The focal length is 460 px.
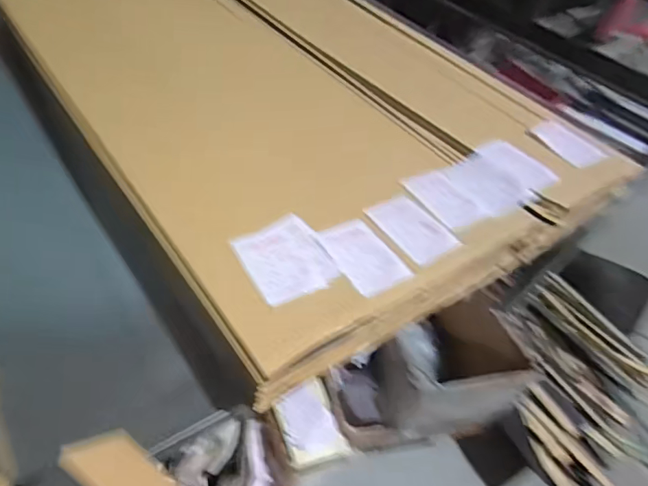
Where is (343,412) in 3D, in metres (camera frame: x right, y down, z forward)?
(0.043, 0.425, 1.156)

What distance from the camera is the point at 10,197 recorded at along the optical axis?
0.513 m

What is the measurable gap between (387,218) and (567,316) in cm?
127.9

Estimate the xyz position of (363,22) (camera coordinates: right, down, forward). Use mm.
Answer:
(76, -486, 1103)

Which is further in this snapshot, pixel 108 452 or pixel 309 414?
pixel 309 414

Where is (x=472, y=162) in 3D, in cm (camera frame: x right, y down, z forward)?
(21.4, -11.7, 76.2)

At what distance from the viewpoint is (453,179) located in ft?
2.391

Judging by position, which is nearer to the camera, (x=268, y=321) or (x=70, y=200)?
(x=268, y=321)

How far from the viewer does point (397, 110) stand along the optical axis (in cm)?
84.3

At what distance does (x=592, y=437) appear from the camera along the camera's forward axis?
1.508m

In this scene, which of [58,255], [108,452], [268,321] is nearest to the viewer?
[108,452]

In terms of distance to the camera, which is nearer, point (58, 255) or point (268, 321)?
point (268, 321)

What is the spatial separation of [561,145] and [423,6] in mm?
1537

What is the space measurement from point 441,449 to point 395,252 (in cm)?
101.4

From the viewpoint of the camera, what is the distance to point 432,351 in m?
1.270

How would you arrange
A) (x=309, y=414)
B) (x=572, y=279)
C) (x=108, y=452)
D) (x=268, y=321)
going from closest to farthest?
(x=108, y=452), (x=268, y=321), (x=309, y=414), (x=572, y=279)

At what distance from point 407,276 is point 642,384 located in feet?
4.571

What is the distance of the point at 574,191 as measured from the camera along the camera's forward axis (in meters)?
0.885

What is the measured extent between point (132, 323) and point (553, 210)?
0.600 meters

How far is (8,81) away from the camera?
0.765 meters

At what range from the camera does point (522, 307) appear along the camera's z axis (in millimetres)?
1666

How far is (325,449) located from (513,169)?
72.7cm

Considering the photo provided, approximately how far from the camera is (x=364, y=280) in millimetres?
558
